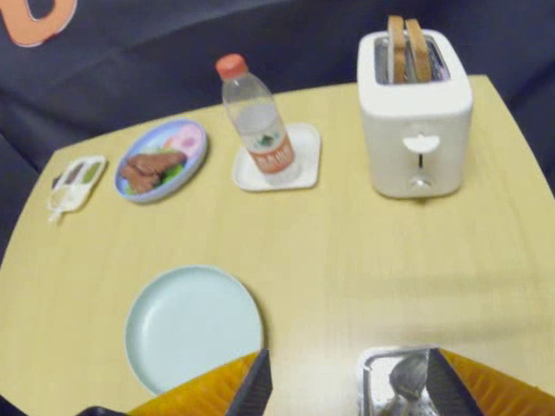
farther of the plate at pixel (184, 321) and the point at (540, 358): The plate at pixel (184, 321)
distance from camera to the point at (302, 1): 55.9 cm
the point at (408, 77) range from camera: 34.7 cm
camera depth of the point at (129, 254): 52.0 cm
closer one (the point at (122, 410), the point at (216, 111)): The point at (122, 410)
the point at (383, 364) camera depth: 30.7 cm
